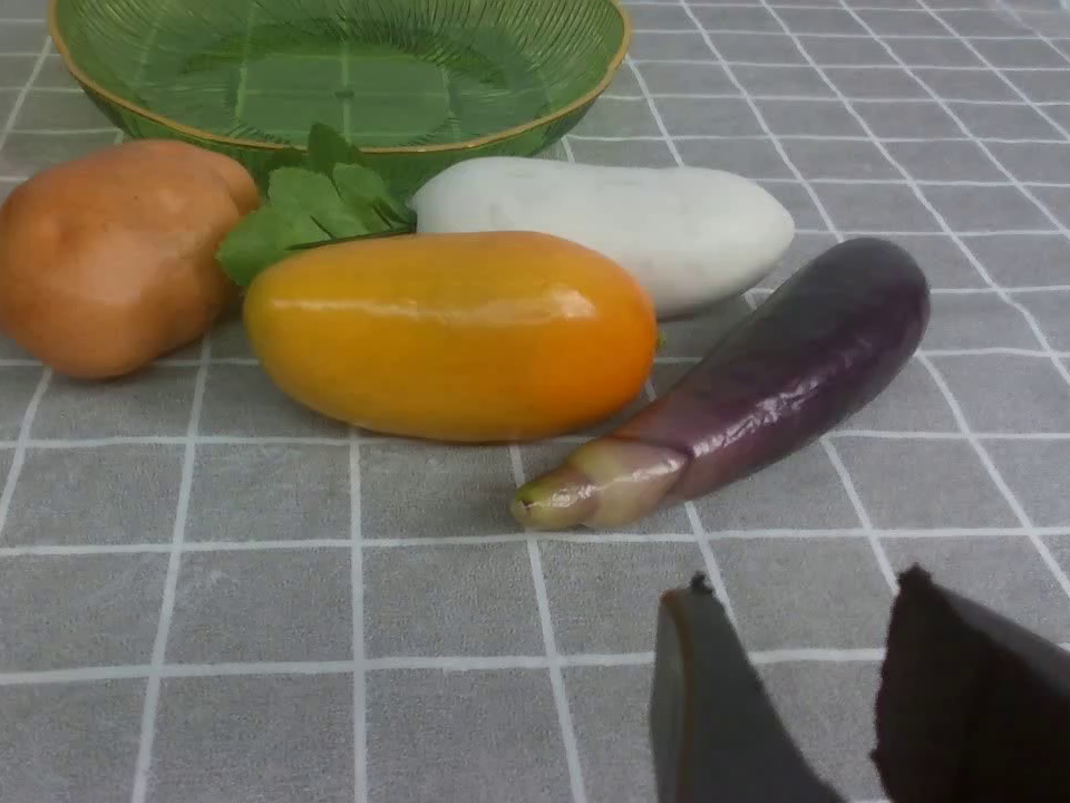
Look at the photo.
To widen the gap between the mango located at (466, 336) and the eggplant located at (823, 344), which way in the picture should the mango be slid, right or left?
left
Suppose the eggplant is dragged straight away from the mango. Which way does it move in the camera's view, right or left?
right
